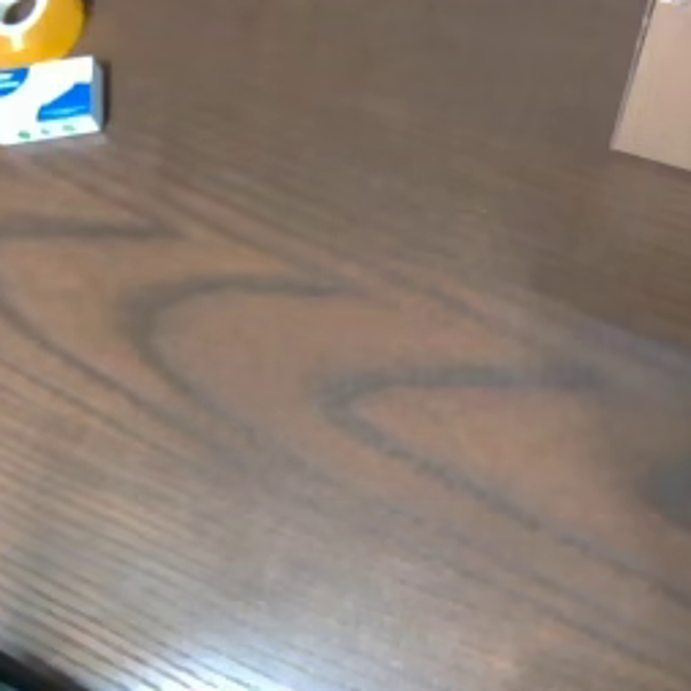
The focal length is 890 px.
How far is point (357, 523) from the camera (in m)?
0.361
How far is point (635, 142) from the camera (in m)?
0.356
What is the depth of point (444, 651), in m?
0.346
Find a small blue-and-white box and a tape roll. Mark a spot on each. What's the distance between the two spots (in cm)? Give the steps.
Small blue-and-white box: at (44, 99), depth ~ 40.6 cm
Tape roll: at (20, 44), depth ~ 41.3 cm
Difference in the image plane ~ 3.2 cm
Depth difference = 41.3 - 40.6 = 0.7 cm
Distance = sqrt(difference in the image plane**2 + depth difference**2) = sqrt(3.2**2 + 0.7**2) = 3.3 cm
